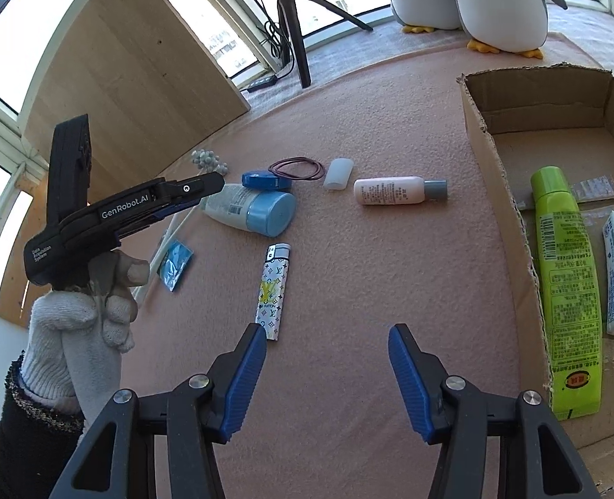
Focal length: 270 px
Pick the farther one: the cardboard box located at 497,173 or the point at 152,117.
The point at 152,117, it's more distant.
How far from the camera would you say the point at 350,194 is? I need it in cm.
Estimated at 23 centimeters.
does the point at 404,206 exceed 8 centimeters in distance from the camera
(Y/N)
Y
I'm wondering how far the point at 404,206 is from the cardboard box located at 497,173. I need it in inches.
3 inches or so.
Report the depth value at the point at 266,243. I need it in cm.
I'd say 26 centimeters.
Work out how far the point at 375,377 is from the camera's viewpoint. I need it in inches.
Roughly 6 inches from the viewpoint.
